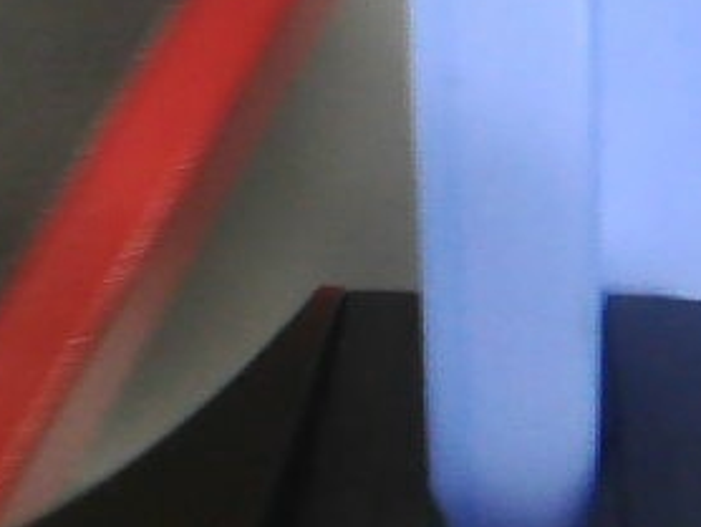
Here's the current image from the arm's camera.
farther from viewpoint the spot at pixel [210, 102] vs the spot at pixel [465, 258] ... spot at pixel [210, 102]
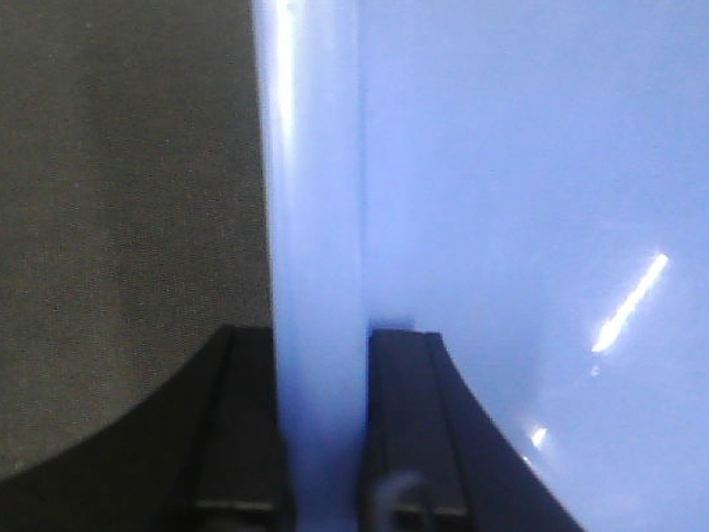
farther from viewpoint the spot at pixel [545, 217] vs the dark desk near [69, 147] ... dark desk near [69, 147]
